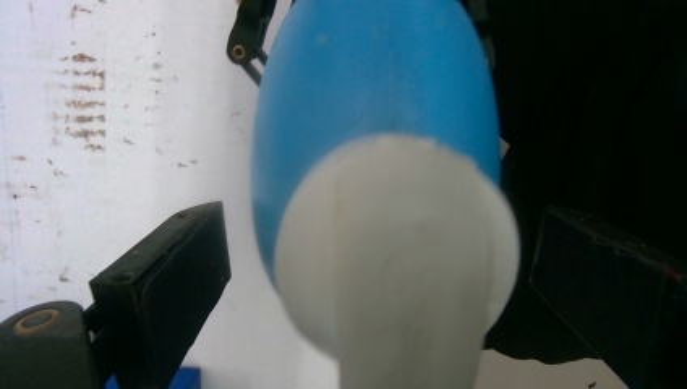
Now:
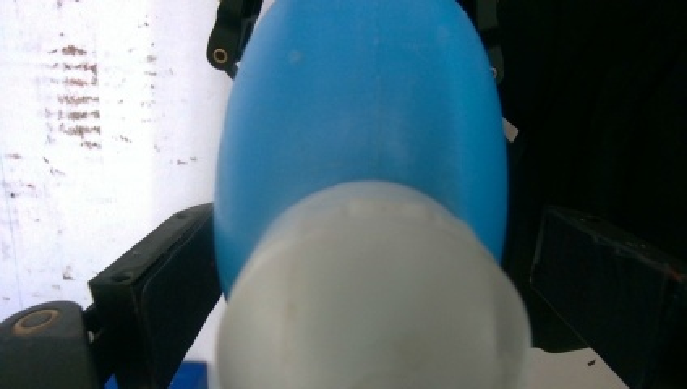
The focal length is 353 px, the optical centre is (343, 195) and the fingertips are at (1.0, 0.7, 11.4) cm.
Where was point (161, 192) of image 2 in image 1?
[161, 193]
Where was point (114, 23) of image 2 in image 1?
[123, 32]
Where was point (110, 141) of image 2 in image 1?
[114, 144]
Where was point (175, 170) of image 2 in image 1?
[176, 173]
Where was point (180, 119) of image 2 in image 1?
[182, 123]
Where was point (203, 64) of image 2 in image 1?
[206, 71]
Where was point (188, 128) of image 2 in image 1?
[190, 132]
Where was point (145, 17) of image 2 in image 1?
[152, 27]
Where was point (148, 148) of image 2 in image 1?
[150, 150]
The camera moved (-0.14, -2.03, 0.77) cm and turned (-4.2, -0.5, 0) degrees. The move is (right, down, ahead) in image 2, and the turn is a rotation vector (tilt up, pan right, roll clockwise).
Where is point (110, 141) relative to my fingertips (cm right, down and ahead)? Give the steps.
Match in image 1: (114, 144)
Lens distortion: small
Corrected for the turn = (114, 144) rotated by (4.2, 0.5, 0) degrees = (115, 118)
Disparity in y = 118 - 141 = -23 px
Pixels from centre = 118 - 195 = -77 px
Depth = (focal length * move down - pixels from centre * move ahead) / disparity = (353 * (-2.03) - (-77) * 0.77) / (-23) = (-716.59 - (-59.29)) / (-23) = -657.3 / (-23) = 28.6 cm
Right of the camera: about -19.1 cm
Down from the camera: about -4.4 cm
From the fingertips = (right, down, depth) - fingertips = (-19.1, -4.4, 28.6) - (1.0, 0.7, 11.4) = (-20.1, -5.1, 17.2) cm
Is that point where the fingertips would close? no
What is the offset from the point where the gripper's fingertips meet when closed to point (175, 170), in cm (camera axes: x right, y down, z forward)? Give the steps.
Match in image 1: (176, 173)
Lens distortion: small
Corrected for the turn = (176, 173) rotated by (4.2, 0.5, 0) degrees = (179, 147)
Disparity in y = 147 - 170 = -23 px
Pixels from centre = 147 - 195 = -48 px
Depth = (focal length * move down - pixels from centre * move ahead) / disparity = (353 * (-2.03) - (-48) * 0.77) / (-23) = (-716.59 - (-36.96)) / (-23) = -679.63 / (-23) = 29.5 cm
Right of the camera = (x - centre x) * depth / focal length = (175 - 343) * 29.5 / 353 = -14.0 cm
Down from the camera = (y - centre y) * depth / focal length = (170 - 195) * 29.5 / 353 = -2.1 cm
From the fingertips = (right, down, depth) - fingertips = (-14.0, -2.1, 29.5) - (1.0, 0.7, 11.4) = (-15.0, -2.8, 18.1) cm
Is that point where the fingertips would close? no
